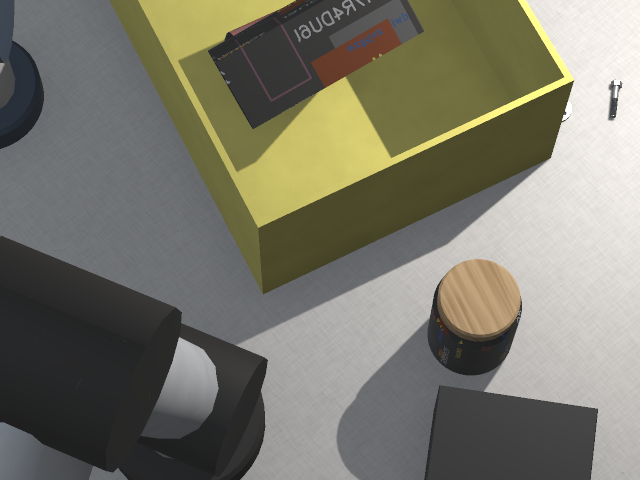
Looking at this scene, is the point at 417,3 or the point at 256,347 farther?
the point at 417,3

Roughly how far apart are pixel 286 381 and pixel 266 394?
0.021 metres

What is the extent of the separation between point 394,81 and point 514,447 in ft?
1.297

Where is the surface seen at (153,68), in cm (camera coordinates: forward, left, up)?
(176.1, 15.3, 15.8)

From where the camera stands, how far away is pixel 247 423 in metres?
1.637

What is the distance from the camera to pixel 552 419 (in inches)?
63.65

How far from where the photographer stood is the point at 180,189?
177.7cm

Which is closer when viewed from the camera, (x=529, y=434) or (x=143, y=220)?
(x=529, y=434)

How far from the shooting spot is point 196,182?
5.839 feet

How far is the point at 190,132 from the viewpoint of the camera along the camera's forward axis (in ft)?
5.630

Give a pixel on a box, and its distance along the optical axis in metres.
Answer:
(308, 50), 1.647 metres

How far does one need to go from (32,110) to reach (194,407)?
0.437 meters

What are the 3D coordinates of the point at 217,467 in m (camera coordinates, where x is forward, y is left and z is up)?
(1.567, 0.084, -0.186)

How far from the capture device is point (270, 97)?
65.00 inches

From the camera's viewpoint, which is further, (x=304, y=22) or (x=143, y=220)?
(x=143, y=220)

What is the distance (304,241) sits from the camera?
1.667 metres

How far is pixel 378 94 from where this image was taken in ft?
5.935

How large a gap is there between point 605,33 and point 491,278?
334 millimetres
